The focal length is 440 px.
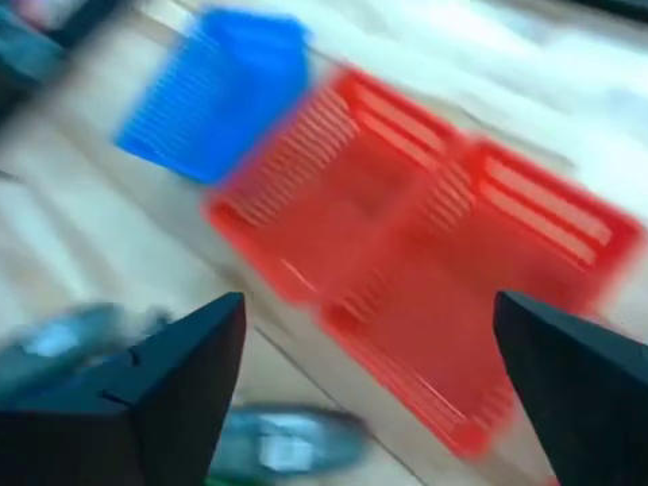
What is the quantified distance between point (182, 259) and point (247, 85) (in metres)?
0.182

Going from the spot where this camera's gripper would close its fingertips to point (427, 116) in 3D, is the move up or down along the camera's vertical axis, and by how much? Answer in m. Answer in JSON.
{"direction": "up", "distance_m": 0.102}

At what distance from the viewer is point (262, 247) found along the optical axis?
0.343 m

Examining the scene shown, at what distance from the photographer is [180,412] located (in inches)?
2.83

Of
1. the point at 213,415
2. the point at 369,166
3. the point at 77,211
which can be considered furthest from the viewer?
the point at 77,211

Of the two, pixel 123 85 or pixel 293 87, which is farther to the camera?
pixel 123 85

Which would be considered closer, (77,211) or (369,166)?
(369,166)

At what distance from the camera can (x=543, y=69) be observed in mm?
343

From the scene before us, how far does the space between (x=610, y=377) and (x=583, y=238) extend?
22.6 cm

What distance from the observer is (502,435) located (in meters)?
0.256

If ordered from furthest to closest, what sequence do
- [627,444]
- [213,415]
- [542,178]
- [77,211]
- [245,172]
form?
1. [77,211]
2. [245,172]
3. [542,178]
4. [213,415]
5. [627,444]

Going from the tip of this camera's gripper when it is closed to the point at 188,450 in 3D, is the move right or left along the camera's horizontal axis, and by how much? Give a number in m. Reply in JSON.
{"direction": "left", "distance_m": 0.037}

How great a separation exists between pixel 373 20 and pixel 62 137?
0.355 metres

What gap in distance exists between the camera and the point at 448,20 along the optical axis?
392 millimetres

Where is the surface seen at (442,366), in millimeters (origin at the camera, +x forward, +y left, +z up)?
(281, -76, -79)

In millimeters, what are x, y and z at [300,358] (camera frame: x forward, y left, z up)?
(312, 16, -81)

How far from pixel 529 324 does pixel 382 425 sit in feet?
0.700

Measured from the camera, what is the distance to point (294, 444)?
25.9 cm

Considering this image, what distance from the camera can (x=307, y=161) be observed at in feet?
1.148

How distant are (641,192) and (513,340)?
0.260 m

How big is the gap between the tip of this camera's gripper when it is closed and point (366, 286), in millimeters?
177

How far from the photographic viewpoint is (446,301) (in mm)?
296

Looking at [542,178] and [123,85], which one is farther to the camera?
[123,85]

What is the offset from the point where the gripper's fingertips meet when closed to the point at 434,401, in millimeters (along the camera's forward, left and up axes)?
(165, -55, -82)

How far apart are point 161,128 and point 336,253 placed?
0.636 ft

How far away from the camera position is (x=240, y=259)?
35.8cm

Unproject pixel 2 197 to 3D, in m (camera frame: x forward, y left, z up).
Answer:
(0.477, 0.345, 0.049)
